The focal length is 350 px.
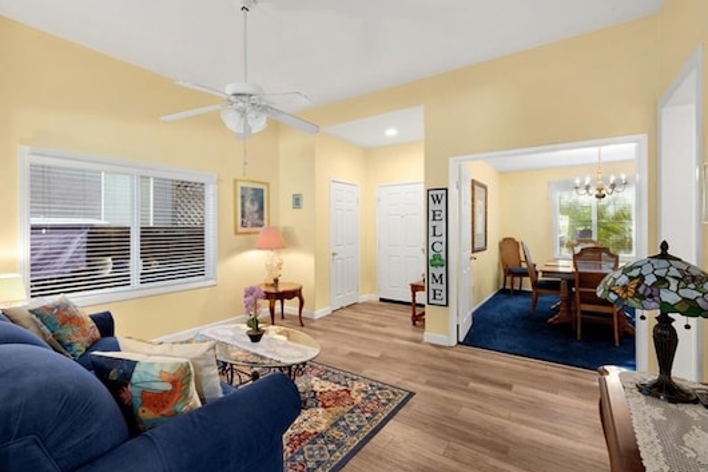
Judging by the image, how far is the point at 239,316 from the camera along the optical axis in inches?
185

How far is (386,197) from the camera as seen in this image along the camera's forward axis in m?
6.31

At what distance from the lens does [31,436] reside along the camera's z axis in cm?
91

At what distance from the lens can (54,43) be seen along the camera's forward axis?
9.88 ft

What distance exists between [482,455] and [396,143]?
194 inches

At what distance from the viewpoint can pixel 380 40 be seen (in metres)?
3.26

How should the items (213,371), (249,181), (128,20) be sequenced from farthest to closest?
(249,181)
(128,20)
(213,371)

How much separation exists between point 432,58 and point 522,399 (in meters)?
3.26

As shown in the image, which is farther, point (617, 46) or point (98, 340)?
point (617, 46)

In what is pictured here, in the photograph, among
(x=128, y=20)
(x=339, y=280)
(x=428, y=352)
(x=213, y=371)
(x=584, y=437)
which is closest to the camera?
(x=213, y=371)

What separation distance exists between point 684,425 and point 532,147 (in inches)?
112

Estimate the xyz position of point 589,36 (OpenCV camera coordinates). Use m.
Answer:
(2.11, -1.79, 3.28)

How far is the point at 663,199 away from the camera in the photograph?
9.31 ft

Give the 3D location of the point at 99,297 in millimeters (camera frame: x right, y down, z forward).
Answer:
(-2508, 604, 3278)

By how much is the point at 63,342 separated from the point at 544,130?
172 inches

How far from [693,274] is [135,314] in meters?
4.26

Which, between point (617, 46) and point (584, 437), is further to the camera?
point (617, 46)

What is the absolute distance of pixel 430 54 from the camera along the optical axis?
3551 millimetres

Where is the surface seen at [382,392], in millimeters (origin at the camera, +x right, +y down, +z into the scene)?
(227, 1284, 2860)

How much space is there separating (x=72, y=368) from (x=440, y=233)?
3.58m

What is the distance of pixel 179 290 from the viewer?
4.01m

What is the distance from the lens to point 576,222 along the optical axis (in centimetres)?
700

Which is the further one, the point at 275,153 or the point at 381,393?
the point at 275,153
